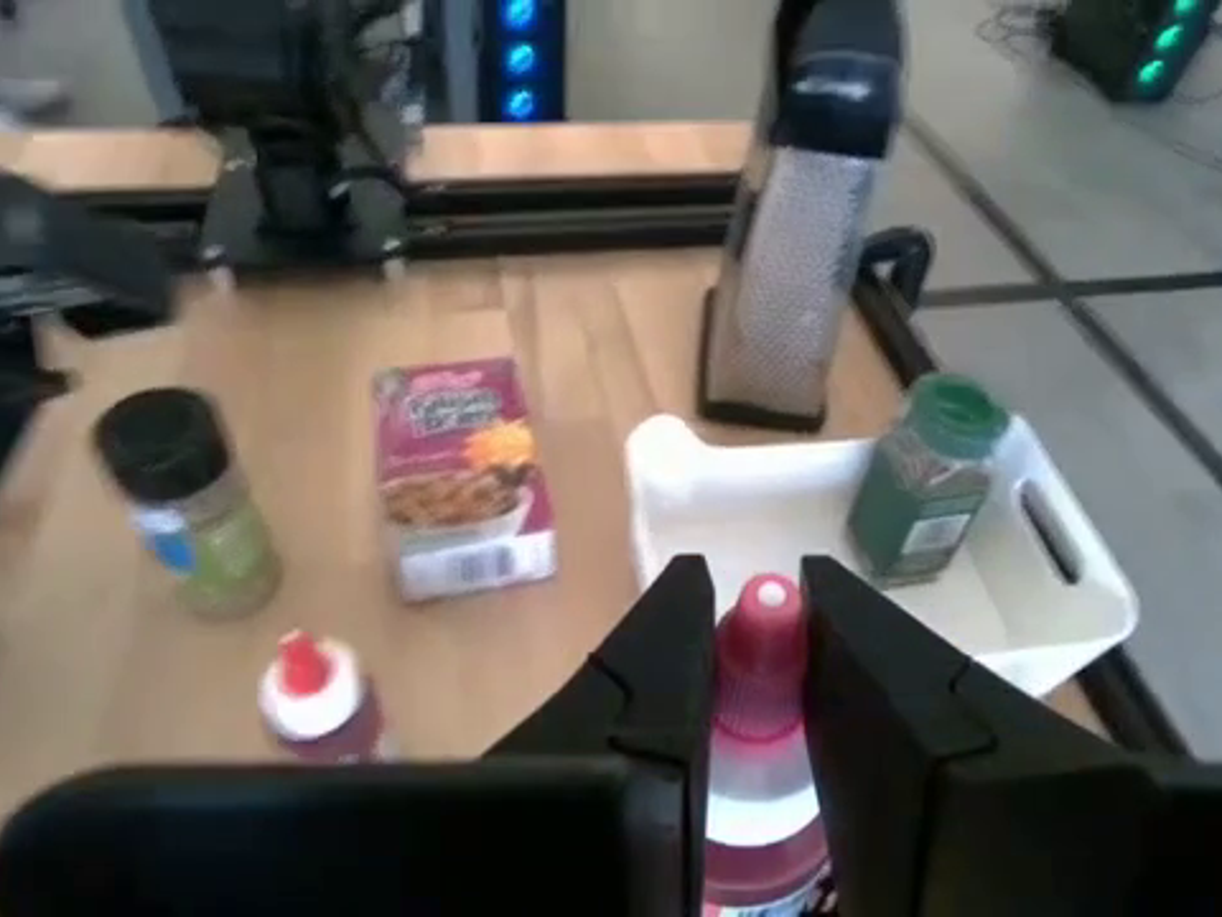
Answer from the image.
Q1. Plotting raw top-origin pixel (x, y) centers on a standard y-up chart, which point sits nearer the chart's bottom, the jar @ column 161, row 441 or the red cap @ column 762, row 638?
A1. the jar

Q2. In a coordinate system for this image where y increases upward, would the jar get a higher y value than the small red-capped bottle @ column 319, row 701?
A2. yes

Q3. To tow the jar toward the nearer side edge of the picture, do you pull it left?
A3. yes

Q4. If you listed the objects in the order a Hebrew reader scans a line, which comes first, the small red-capped bottle @ column 319, row 701 or the red cap @ column 762, row 638?
A4. the red cap

Q5. Panning which way, right or left, would carry the small red-capped bottle @ column 319, row 701 out of view before it ever reaches the centre?
A5. right

Q6. Suppose a half-photo thumbnail must exclude the jar. Which half, right or left, should it show?
A6. right

